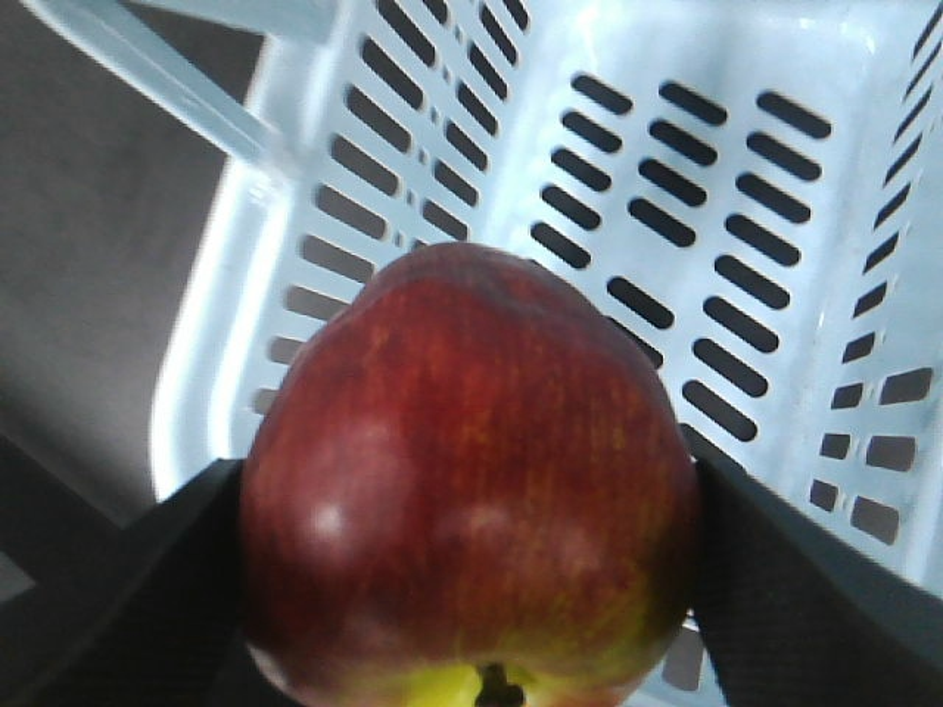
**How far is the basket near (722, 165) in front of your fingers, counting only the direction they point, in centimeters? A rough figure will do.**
About 22 cm along the axis.

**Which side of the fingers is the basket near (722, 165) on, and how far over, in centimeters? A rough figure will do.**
For the basket near (722, 165): 11 cm right.

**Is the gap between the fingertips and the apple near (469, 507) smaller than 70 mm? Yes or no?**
yes

